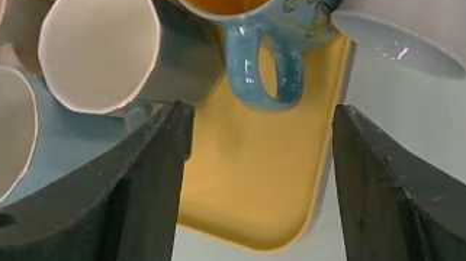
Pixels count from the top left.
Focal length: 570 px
Operator: Image question: is the handle near (244, 39) up or down from the light blue mug near (9, 141)?
Robot: up
Operator: From the camera's view, compared with the handle near (244, 39), is the light blue mug near (9, 141) right or left?
Robot: left
